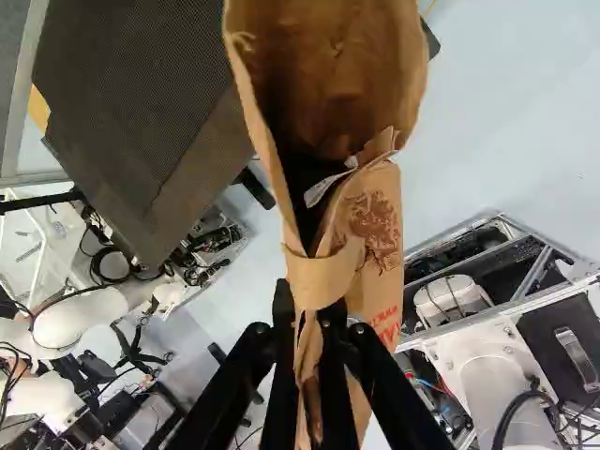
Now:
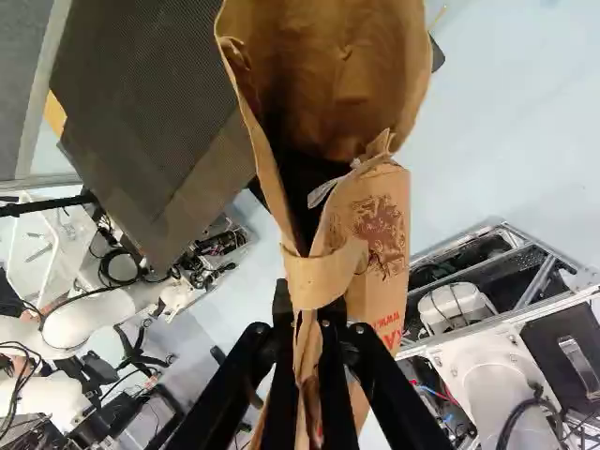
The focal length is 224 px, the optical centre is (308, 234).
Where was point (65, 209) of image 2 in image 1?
[52, 206]
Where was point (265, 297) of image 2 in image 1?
[263, 295]
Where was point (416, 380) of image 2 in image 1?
[412, 373]
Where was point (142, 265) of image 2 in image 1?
[134, 263]
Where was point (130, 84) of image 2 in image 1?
[113, 76]
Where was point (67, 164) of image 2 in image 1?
[52, 160]
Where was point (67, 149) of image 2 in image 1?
[52, 145]
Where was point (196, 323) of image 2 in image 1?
[193, 321]
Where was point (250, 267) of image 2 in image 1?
[246, 263]
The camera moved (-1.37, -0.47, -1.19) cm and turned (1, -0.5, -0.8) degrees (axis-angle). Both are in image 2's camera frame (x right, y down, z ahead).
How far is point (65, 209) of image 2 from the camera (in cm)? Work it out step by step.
Match in image 1: (52, 206)
Lens distortion: too large to triangulate
Estimated depth ~ 70.7 cm
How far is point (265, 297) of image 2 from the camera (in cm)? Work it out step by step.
Match in image 1: (263, 295)
Lens distortion: small
With the camera's turn undone = (263, 295) rotated by (-1, 0.5, 0.8) degrees = (264, 298)
Disparity in x = 264 - 265 = -1 px, too small to triangulate
Estimated depth ~ 140.3 cm
